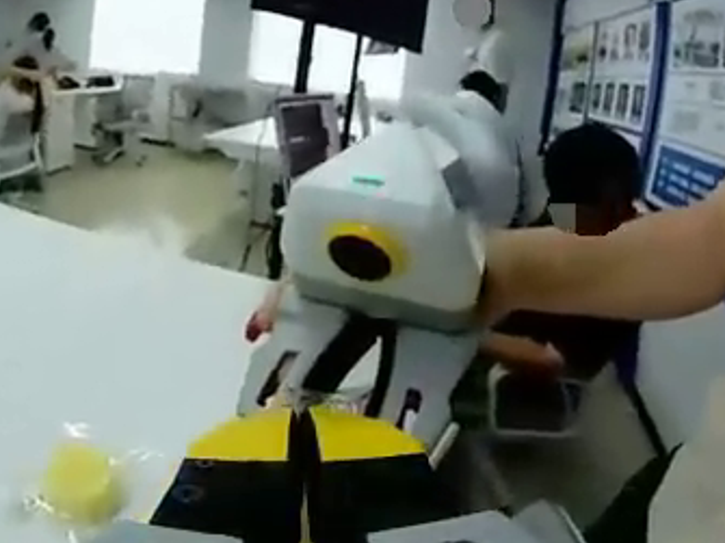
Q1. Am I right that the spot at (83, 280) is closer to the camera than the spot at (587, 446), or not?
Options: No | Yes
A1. Yes

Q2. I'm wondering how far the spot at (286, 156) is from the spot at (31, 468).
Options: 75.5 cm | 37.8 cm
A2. 75.5 cm

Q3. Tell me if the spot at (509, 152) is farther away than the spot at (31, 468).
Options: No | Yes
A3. No

